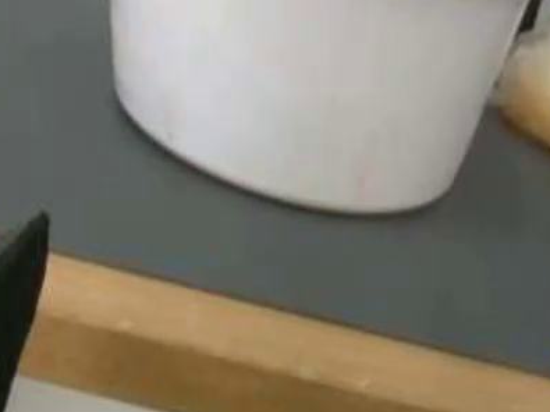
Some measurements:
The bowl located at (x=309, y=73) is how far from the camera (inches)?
11.0 in

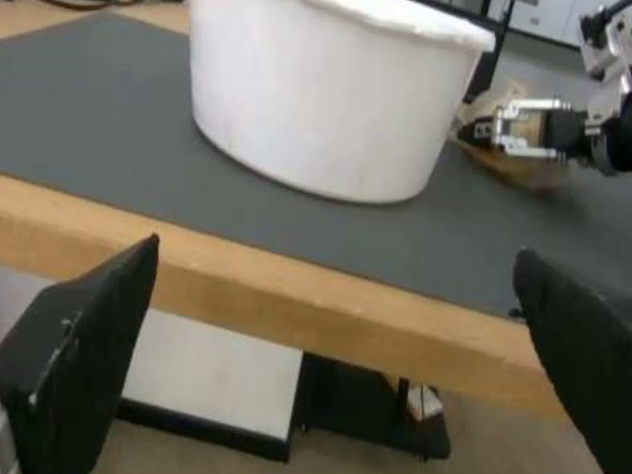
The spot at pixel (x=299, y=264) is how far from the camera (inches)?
9.7 in

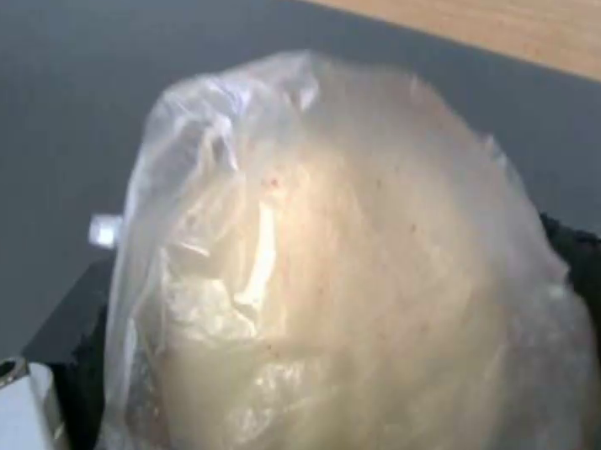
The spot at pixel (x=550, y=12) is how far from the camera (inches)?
8.6 in

